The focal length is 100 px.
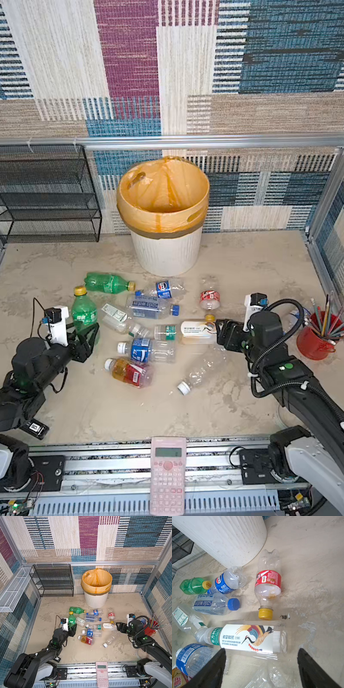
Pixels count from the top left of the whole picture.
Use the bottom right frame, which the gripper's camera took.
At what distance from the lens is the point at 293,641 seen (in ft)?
0.62

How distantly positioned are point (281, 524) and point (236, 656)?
41.5cm

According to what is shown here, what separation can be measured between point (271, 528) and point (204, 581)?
30.5 centimetres

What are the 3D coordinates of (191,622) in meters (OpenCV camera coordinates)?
(-0.198, 0.057, 0.298)

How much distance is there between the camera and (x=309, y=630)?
7.19 inches

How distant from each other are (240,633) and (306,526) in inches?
12.98

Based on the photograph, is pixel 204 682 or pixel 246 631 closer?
pixel 204 682

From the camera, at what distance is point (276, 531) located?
33.3 cm

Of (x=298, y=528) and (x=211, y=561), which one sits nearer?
(x=298, y=528)

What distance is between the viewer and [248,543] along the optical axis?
0.963 feet

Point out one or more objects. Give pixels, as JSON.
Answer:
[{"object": "clear crane-label bottle", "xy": [247, 638]}]

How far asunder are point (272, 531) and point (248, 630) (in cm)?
33.9

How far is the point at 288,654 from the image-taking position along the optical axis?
0.19m

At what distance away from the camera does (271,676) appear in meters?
0.19

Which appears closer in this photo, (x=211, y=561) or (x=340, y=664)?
(x=340, y=664)

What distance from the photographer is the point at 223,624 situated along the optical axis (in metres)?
0.30

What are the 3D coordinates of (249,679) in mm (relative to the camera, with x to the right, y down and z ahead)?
(-18, 151, 205)

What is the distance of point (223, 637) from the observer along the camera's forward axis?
19.8cm
